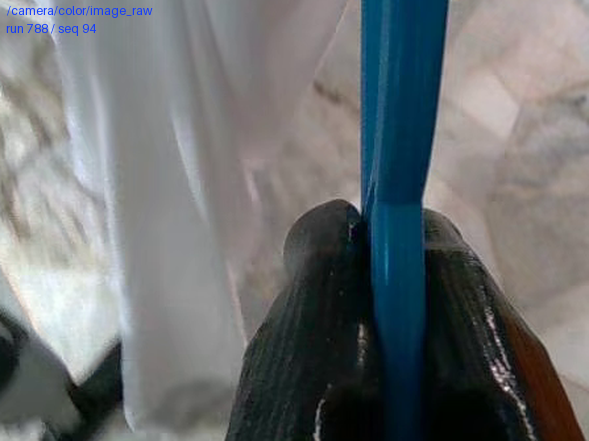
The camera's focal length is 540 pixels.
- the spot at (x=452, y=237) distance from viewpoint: 7.5 centimeters
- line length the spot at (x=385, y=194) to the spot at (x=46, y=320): 85.9 centimeters
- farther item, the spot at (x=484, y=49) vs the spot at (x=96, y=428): the spot at (x=484, y=49)
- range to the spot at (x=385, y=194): 6.4 centimeters
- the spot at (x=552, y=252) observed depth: 74.7 centimeters
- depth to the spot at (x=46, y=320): 82.0 centimeters
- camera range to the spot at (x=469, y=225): 78.0 centimeters
